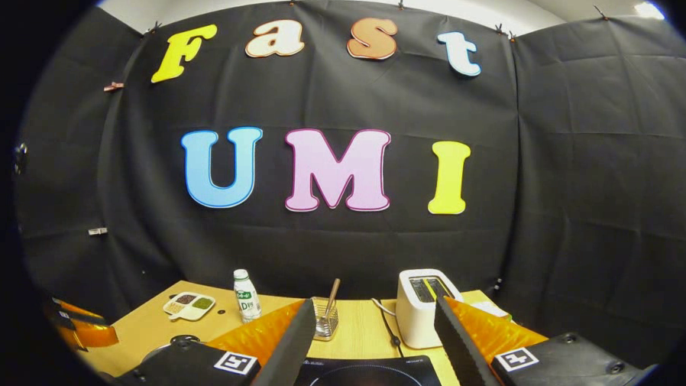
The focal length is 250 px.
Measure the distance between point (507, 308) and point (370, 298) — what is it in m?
0.667

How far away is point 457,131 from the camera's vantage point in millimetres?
845

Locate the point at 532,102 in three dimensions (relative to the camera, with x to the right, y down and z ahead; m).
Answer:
(0.833, -0.469, 0.788)

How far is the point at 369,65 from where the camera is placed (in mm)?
806

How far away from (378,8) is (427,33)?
25.6cm

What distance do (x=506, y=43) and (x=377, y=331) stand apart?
153.1 cm

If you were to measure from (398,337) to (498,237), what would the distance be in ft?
2.261

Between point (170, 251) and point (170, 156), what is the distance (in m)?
0.429

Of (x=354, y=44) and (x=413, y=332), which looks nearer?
(x=413, y=332)

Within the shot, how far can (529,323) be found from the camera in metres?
0.687

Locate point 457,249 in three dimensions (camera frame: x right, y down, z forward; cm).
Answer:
(45.6, 26.1, 89.2)

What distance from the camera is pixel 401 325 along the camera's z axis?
1.737 feet

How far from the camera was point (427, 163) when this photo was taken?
85.0 centimetres

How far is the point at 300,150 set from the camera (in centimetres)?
82.7

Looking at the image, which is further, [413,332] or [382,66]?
[382,66]

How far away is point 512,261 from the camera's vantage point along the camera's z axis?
2.868ft

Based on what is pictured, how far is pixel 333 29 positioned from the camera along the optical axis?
782mm

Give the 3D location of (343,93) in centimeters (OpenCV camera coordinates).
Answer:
(-0.7, -39.9, 81.1)

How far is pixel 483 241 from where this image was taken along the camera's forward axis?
89.7cm

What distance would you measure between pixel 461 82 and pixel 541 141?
0.446m

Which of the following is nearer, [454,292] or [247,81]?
[454,292]
